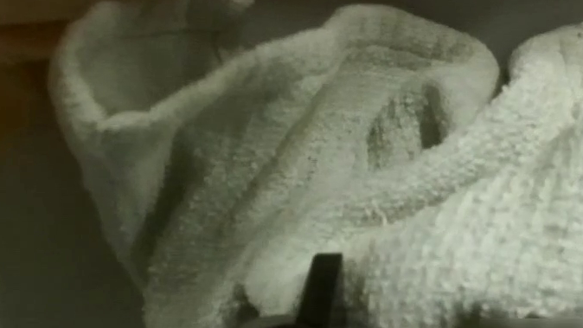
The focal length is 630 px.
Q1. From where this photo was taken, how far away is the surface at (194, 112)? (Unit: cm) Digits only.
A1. 16.7

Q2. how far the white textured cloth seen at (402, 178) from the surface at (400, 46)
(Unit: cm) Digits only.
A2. 4.6

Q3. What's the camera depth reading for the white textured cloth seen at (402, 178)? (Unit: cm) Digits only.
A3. 16.3

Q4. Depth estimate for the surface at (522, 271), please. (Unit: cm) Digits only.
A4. 13.7

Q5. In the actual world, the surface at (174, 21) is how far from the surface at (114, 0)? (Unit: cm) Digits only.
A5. 1.7

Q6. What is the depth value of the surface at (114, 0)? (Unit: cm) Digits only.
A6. 16.6

